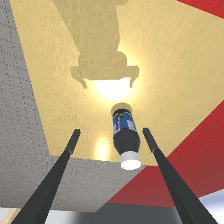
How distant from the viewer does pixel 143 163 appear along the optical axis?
0.372 m

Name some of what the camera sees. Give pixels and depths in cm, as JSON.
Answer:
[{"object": "bottle", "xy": [126, 139], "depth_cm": 14.8}]

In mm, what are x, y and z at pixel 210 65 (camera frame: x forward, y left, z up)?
(173, -191, 90)

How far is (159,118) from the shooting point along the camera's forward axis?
24.2 centimetres

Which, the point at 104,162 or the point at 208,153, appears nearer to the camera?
the point at 104,162

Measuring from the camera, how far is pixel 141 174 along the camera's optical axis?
2.187 m

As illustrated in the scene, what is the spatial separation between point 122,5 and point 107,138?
28.5 centimetres

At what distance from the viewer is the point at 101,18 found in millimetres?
135

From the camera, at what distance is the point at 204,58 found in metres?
0.167

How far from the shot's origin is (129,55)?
161mm

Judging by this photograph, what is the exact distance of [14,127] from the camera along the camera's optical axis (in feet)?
0.833

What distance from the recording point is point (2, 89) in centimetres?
19.3

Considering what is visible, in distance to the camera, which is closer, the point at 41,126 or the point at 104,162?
the point at 41,126

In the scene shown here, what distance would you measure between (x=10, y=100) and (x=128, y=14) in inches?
11.70

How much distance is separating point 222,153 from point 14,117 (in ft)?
9.693

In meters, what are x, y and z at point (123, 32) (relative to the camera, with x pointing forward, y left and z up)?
(0.144, -0.018, 0.129)

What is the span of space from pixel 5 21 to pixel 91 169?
1.555ft

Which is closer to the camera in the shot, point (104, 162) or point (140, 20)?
point (140, 20)
